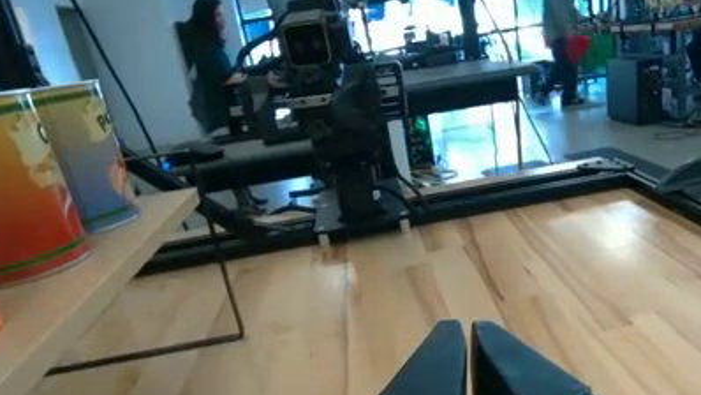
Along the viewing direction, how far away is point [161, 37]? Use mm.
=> Maybe 5108 millimeters.
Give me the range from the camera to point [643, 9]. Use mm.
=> Its depth is about 4778 millimeters.
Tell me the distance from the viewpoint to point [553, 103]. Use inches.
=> Estimated at 235.2 inches.
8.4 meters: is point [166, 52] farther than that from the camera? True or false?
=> false
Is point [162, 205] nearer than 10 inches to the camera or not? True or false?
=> false
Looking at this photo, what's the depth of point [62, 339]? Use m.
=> It's about 0.273 meters away.
